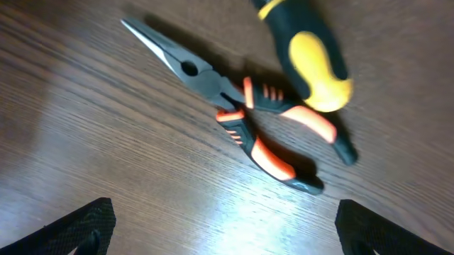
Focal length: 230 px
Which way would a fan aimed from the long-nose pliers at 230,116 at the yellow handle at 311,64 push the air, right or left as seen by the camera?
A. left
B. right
B
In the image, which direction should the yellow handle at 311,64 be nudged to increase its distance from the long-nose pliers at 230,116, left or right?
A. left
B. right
B
